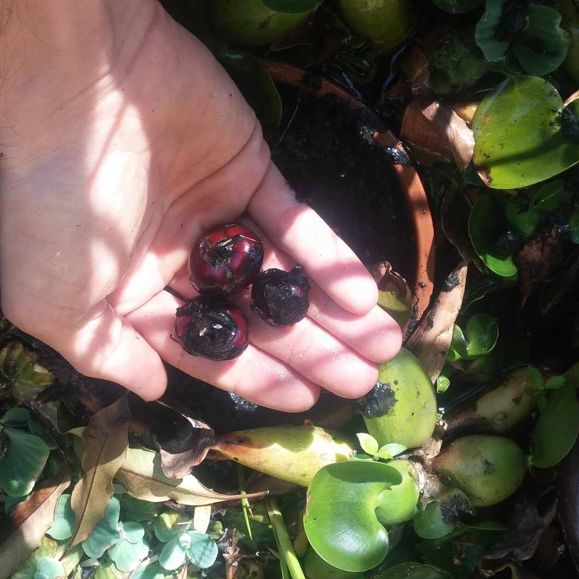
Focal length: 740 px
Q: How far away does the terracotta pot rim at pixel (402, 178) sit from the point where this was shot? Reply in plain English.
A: The depth is 321 mm.
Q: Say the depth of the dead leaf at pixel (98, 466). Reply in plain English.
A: Its depth is about 328 mm.
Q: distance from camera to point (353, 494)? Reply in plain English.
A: Estimated at 292 mm.
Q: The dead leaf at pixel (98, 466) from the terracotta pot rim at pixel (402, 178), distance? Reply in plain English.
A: roughly 183 mm
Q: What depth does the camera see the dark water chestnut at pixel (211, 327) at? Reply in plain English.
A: 297 mm.
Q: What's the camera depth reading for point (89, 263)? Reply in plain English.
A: It's roughly 263 mm from the lens.
